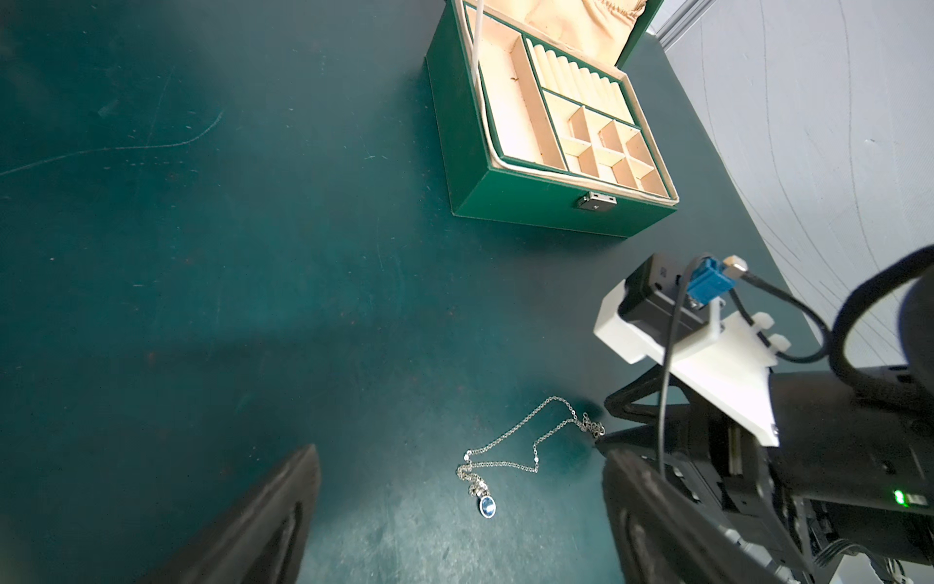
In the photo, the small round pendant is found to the right of the gripper.
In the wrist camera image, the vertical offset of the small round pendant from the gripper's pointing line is 11 centimeters down.
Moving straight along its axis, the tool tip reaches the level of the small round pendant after 6 centimeters.
